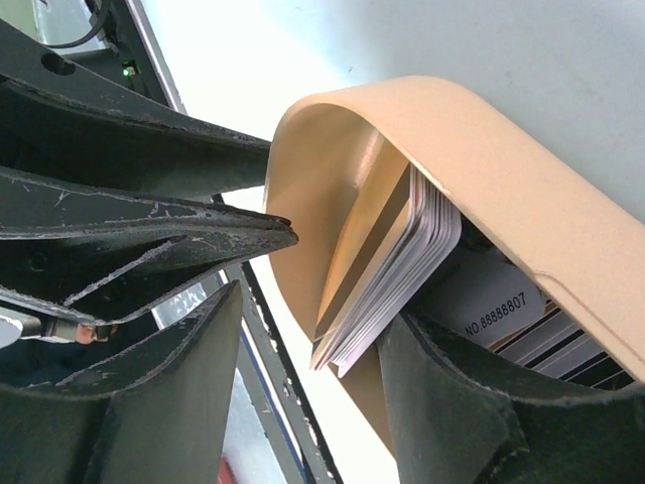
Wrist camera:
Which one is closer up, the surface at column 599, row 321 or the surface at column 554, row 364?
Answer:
the surface at column 599, row 321
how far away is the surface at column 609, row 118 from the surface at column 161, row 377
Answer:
108 mm
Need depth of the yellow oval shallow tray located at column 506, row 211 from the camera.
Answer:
88 mm
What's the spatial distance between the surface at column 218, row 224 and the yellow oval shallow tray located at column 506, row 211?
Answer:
80 mm
